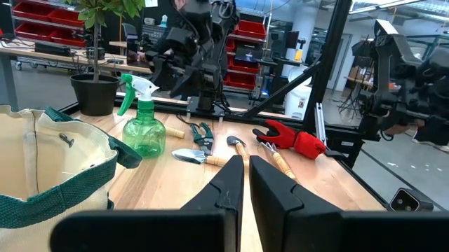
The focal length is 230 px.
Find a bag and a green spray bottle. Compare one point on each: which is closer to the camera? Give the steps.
Bag: at (61, 156), depth ≈ 25.9 cm
Green spray bottle: at (144, 129), depth ≈ 45.4 cm
Compare the depths: 25.9 < 45.4
Closer to the camera: bag
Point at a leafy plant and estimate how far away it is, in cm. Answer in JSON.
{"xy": [94, 12], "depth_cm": 54.9}
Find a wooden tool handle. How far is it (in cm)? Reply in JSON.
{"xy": [214, 160], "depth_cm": 48.3}
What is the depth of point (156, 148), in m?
0.467
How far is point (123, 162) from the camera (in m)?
0.213
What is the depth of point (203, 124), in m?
0.649
